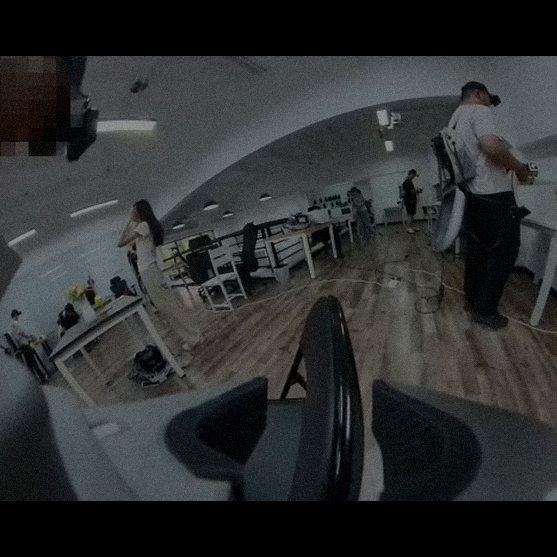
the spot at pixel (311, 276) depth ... 282 cm.
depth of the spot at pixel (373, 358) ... 100 cm.
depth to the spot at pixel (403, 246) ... 323 cm.
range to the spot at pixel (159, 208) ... 493 cm.
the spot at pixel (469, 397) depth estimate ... 46 cm.
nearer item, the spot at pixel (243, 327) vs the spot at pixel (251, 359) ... The spot at pixel (251, 359).
